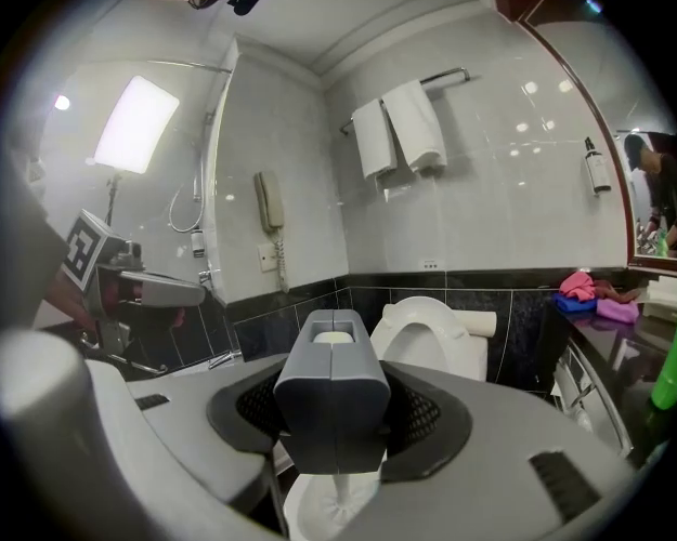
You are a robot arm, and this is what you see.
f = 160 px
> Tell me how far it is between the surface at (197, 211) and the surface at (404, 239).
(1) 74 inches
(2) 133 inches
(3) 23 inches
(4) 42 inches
4
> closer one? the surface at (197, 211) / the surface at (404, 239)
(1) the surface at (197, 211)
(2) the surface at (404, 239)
2
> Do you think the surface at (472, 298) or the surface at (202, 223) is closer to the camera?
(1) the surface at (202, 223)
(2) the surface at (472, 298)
2
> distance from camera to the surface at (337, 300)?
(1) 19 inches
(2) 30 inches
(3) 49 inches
2
